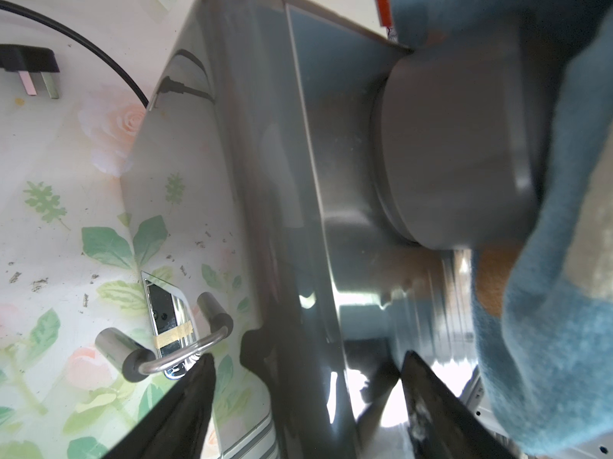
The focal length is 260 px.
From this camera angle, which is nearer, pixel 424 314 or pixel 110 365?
pixel 424 314

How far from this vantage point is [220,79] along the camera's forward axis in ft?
0.253

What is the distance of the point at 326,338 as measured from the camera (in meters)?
0.081

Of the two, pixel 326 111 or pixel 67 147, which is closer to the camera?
pixel 326 111

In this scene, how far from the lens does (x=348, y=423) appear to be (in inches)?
3.30

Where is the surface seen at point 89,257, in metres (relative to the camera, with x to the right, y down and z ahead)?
(-0.210, 0.025, 0.255)

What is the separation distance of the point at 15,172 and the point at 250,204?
28.1 centimetres

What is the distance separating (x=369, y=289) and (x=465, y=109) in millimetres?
59

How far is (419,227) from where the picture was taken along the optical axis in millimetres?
90

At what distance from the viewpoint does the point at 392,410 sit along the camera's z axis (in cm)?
9.5

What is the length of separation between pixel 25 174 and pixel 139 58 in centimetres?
16.1

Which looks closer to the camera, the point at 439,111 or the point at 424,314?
the point at 439,111

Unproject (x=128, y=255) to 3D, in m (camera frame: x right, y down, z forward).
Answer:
(-0.186, 0.025, 0.274)

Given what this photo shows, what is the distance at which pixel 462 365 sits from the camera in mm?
127

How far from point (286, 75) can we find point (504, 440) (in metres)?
0.583

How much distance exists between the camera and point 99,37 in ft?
0.881

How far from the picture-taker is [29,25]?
236mm
